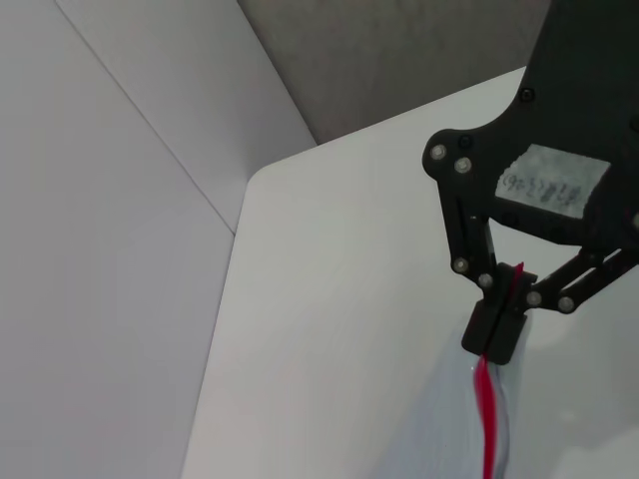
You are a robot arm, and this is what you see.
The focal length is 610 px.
**From the camera, how far is the point at [310, 328]?**
25.3 centimetres

**From the camera, how far is the point at [100, 16]?**
25.6 centimetres

**how much deeper in the frame is the point at [255, 423] than the point at [582, 464]**
6.5 centimetres

**What's the depth of the point at [301, 280] in this frame?**
27.6 centimetres

**What's the depth of the point at [450, 50] in this frame?**
38.5 centimetres

**Check: the point at [151, 119] nearer than 20 centimetres to camera?**
no

**Can you estimate how far the point at [151, 119] is from the point at [255, 423]?**
13.8 centimetres

